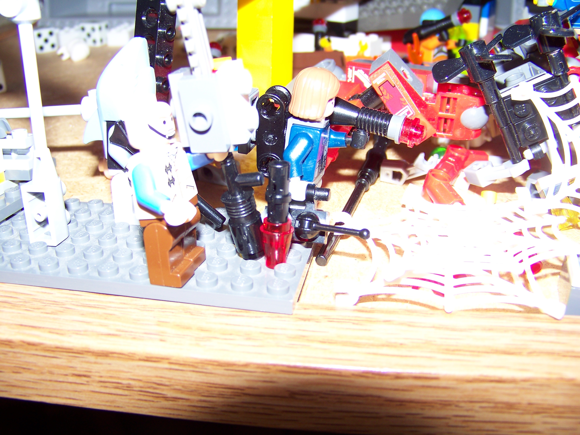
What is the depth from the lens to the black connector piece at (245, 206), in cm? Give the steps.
Edges: (229, 153), (257, 258)
Real size parallel to the image plane ≈ 2.5 cm
Apparent size = √((257 - 229)² + (258 - 153)²) = 109 px
Focal length ≈ 600 px
Distance = focal length × real size / apparent size = 600 × 2.5 / 109 = 13.8 cm
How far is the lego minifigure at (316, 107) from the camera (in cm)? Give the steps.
Edges: (321, 68), (291, 198)
Real size parallel to the image plane ≈ 3.4 cm
Apparent size = √((321 - 291)² + (198 - 68)²) = 133 px
Distance = focal length × real size / apparent size = 600 × 3.4 / 133 = 15.3 cm
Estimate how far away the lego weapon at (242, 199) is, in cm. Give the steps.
Edges: (229, 153), (258, 258)
Real size parallel to the image plane ≈ 2.5 cm
Apparent size = √((258 - 229)² + (258 - 153)²) = 109 px
Distance = focal length × real size / apparent size = 600 × 2.5 / 109 = 13.8 cm
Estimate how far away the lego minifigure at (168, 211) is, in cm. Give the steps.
Edges: (145, 100), (181, 286)
Real size parallel to the image plane ≈ 4.1 cm
Apparent size = √((181 - 145)² + (286 - 100)²) = 189 px
Distance = focal length × real size / apparent size = 600 × 4.1 / 189 = 13.0 cm
